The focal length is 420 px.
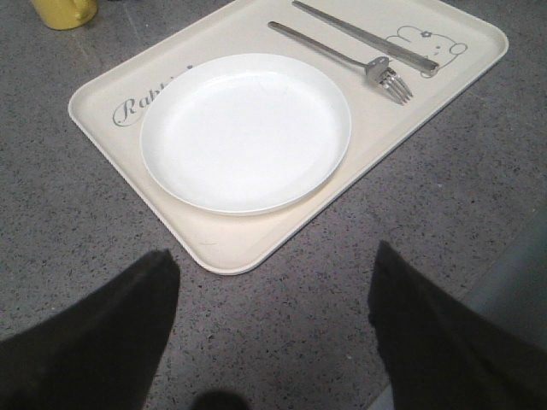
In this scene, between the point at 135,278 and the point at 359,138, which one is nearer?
the point at 135,278

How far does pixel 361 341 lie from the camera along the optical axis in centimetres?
27.7

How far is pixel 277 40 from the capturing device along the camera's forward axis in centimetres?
45.9

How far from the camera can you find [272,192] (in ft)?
1.118

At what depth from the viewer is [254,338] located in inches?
11.13

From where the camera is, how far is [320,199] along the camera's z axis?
13.23 inches

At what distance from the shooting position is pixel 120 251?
0.326 meters

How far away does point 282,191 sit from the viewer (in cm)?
34.0

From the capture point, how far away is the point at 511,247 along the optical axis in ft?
1.006

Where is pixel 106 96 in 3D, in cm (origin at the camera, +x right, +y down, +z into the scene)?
(-16.9, -9.0, 42.3)

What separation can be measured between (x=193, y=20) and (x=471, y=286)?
1.331ft

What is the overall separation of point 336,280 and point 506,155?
18.3cm

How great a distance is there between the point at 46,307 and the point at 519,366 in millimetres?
319

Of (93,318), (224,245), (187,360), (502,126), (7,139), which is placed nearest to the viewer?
(93,318)

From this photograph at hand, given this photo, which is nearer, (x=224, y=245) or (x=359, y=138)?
(x=224, y=245)

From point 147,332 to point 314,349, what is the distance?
0.659ft

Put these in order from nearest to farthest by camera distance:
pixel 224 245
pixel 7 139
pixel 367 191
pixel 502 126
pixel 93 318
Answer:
pixel 93 318
pixel 224 245
pixel 367 191
pixel 502 126
pixel 7 139

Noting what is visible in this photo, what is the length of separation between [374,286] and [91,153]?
0.338m

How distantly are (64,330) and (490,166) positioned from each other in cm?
35.0

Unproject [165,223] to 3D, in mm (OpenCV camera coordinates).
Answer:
(-84, 29, 324)

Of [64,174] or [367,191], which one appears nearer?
[367,191]

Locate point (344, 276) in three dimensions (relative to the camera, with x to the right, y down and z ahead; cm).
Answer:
(5.0, 6.5, 30.2)

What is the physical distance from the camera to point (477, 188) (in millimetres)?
336
